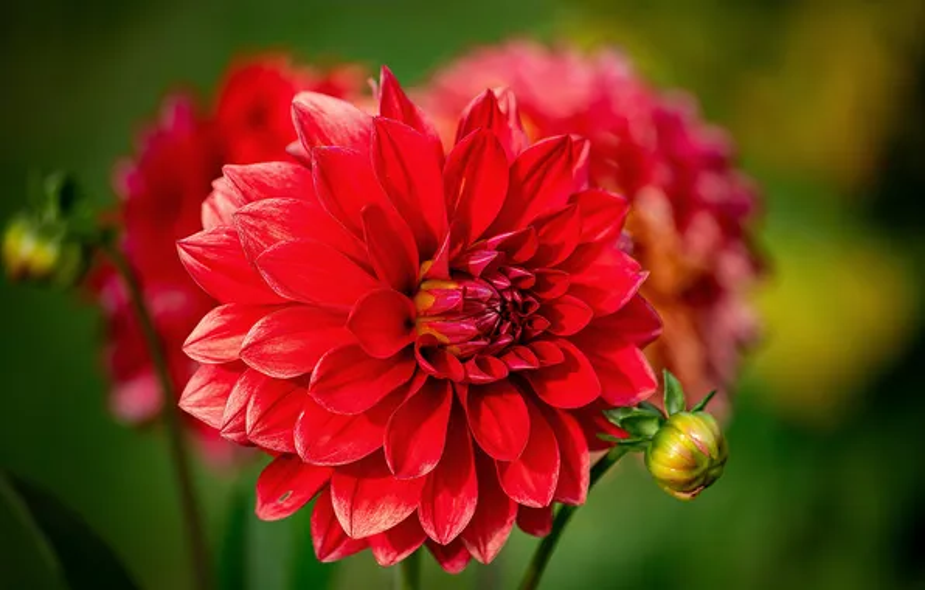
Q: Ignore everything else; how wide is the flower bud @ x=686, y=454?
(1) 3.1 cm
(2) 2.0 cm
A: (2)
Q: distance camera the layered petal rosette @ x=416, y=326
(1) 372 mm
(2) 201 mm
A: (1)
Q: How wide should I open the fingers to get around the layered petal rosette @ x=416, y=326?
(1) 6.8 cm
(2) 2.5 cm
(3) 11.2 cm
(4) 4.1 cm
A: (3)
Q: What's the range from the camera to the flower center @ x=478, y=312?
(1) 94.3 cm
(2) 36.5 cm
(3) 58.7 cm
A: (2)
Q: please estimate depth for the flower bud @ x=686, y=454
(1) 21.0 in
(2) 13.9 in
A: (2)
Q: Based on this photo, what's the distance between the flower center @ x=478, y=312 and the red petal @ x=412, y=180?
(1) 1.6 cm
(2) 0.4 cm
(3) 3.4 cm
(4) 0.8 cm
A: (3)
